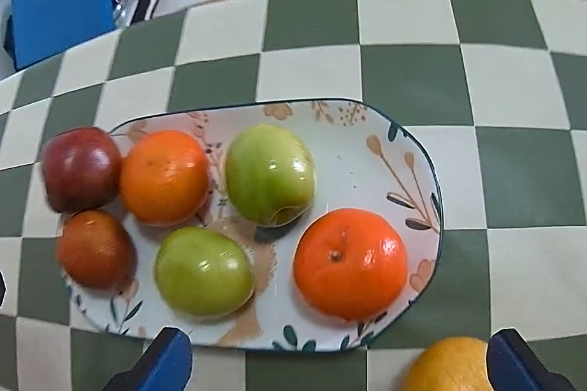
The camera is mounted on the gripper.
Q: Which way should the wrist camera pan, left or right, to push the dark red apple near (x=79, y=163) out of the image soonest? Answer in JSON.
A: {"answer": "right"}
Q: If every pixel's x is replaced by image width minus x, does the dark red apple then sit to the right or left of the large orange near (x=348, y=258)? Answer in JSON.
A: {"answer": "right"}
